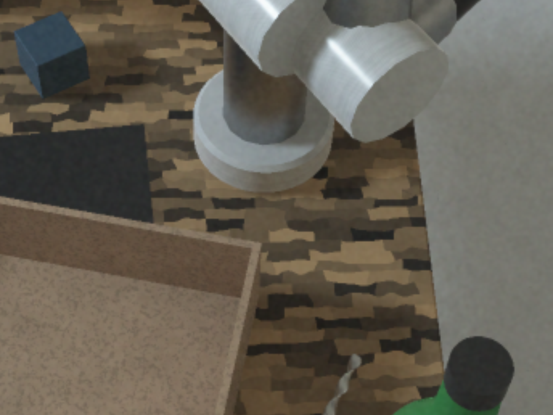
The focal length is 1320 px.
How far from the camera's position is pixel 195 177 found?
1.029 meters

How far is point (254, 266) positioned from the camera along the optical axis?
0.901 m

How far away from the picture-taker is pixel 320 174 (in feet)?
3.397

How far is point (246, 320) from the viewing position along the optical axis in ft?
2.948

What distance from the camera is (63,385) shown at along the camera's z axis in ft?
3.038

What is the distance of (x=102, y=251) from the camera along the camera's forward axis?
37.40 inches
